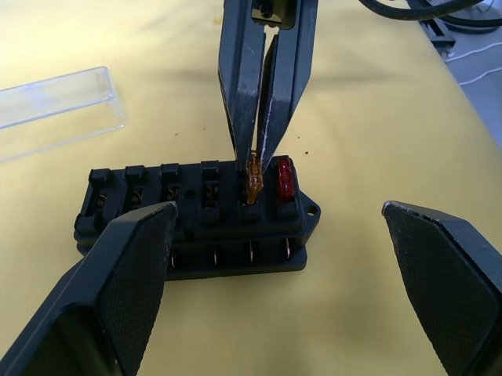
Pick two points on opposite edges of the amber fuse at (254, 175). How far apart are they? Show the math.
Actual size: about 1.9 cm
Edge pixels: (254, 150), (254, 202)
Size in the image = 202 - 150 = 52 px
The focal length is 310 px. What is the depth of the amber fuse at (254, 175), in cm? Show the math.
Depth = focal length * actual size / size in the image = 310 * 1.9 / 52 = 11.3 cm
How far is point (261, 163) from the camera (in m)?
0.113
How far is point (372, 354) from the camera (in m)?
0.106
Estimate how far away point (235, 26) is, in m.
0.106
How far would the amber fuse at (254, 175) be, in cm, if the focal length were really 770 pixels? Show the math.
Depth = focal length * actual size / size in the image = 770 * 1.9 / 52 = 28.1 cm
